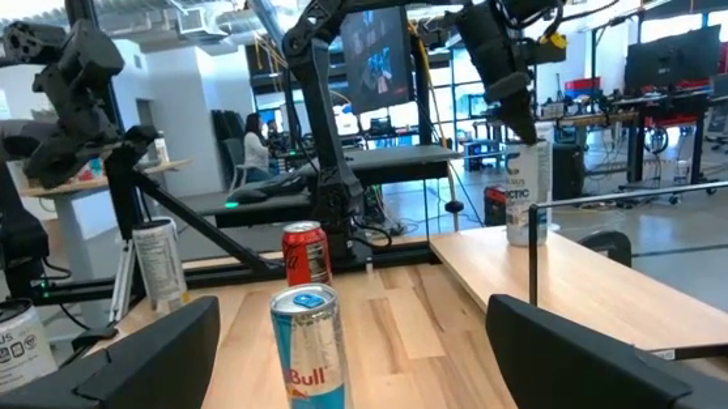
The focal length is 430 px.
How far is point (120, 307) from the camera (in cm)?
70.3
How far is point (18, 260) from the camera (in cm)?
79.2
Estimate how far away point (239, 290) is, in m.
0.75
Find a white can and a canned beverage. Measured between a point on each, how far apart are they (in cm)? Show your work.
White can: at (154, 234), depth ≈ 59.1 cm
Canned beverage: at (302, 242), depth ≈ 59.3 cm
Offset across the image ≈ 20.6 cm
Depth offset = 59.3 − 59.1 = 0.2 cm
Total distance = √(offset across the image² + depth offset²) = √(20.6² + 0.2²) = 20.6 cm
